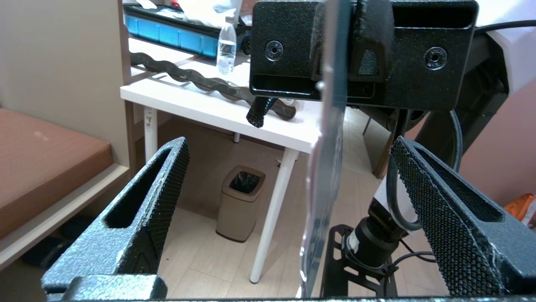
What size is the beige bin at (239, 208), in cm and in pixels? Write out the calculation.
Real span ≈ 35.5 cm
Endpoints: (234, 240), (246, 166)
Span in the image = √((246 − 234)² + (240 − 166)²) = 75 px
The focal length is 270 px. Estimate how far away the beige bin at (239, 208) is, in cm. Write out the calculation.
Depth = focal length × real span / span in the image = 270 × 35.5 / 75 = 127.8 cm
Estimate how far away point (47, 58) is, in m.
0.794
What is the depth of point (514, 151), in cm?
168.5
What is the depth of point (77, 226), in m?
1.048
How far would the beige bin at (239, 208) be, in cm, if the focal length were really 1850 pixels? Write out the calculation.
Depth = focal length × real span / span in the image = 1850 × 35.5 / 75 = 875.7 cm
